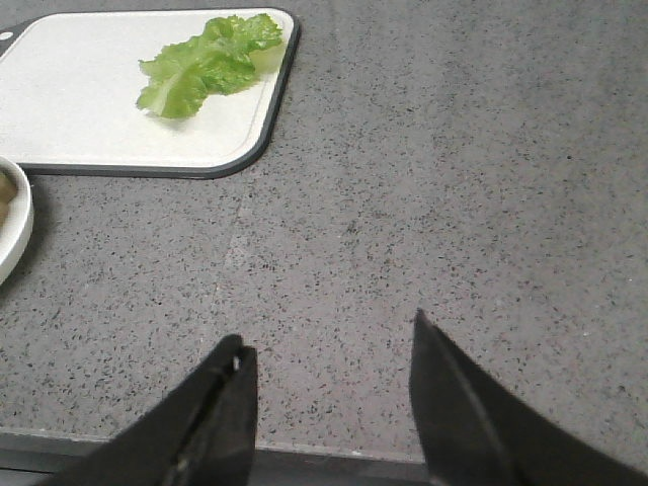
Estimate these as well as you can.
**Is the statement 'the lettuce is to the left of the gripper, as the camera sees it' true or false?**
true

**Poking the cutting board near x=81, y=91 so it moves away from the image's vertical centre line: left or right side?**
right

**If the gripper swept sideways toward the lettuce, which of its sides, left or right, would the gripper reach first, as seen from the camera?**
right

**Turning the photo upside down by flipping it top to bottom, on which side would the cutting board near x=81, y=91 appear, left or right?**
left

